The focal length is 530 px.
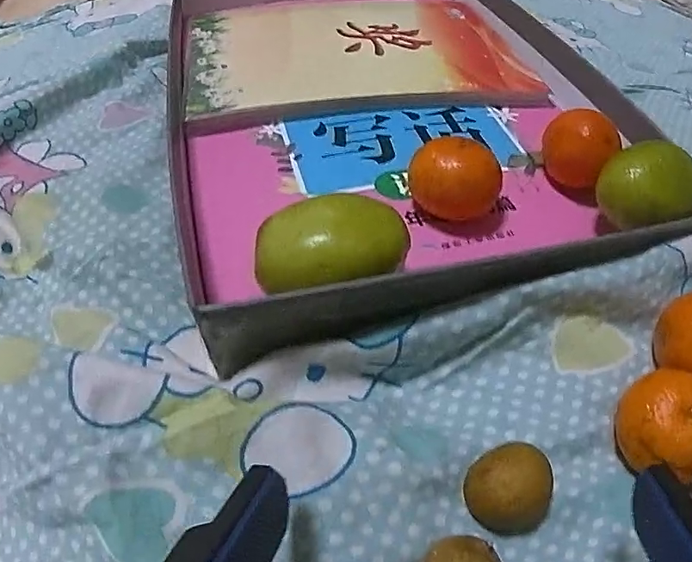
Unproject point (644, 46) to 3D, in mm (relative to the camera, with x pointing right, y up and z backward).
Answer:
(247, 215, -377)

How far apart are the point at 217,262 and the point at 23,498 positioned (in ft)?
0.36

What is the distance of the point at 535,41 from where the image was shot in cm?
31.2

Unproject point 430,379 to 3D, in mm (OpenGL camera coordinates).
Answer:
(29, -34, -177)

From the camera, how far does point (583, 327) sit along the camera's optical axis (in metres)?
0.18

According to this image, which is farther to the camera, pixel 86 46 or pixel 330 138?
pixel 86 46

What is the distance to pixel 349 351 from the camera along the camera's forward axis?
16.8 centimetres

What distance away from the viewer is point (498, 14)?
34.2cm

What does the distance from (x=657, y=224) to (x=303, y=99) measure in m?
0.18

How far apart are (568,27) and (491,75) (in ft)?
0.54

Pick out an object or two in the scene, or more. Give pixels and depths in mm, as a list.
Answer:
- grey box [435, 295]: 170 mm

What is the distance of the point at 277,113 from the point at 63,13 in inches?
11.08

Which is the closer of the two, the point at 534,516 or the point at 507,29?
the point at 534,516

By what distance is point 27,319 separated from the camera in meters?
0.18

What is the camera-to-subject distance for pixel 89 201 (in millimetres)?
211

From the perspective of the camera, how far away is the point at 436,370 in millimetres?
178

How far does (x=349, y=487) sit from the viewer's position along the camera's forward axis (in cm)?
13.9

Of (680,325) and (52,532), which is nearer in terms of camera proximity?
(52,532)
